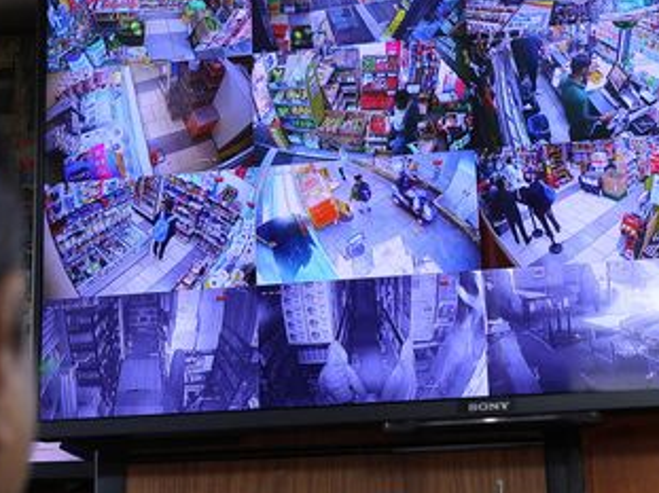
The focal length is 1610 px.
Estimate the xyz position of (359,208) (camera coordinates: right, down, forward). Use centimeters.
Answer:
(6, -8, 323)

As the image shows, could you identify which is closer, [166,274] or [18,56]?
[166,274]

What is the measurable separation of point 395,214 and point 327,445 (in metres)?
0.50

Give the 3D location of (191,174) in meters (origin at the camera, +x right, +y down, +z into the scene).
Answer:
(-0.29, -0.15, 3.33)

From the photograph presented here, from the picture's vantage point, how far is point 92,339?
3.26 meters

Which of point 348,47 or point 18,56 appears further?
point 18,56

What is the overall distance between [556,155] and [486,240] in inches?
8.7

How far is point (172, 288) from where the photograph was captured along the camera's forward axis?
325 centimetres

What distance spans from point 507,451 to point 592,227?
487mm

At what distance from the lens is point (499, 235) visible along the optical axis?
3.16 m

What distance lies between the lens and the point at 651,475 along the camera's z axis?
320cm

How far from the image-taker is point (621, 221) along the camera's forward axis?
3.14 m

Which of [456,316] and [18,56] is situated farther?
[18,56]

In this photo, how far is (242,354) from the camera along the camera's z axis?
10.4ft

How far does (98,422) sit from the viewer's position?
10.5ft

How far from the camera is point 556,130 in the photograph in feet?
10.6

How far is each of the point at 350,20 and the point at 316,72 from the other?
5.5 inches

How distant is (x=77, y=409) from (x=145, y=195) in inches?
18.4

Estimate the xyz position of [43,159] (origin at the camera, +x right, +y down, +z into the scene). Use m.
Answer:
(-0.62, -0.19, 3.43)

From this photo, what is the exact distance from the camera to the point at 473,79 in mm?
3295

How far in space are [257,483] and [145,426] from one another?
0.95 ft
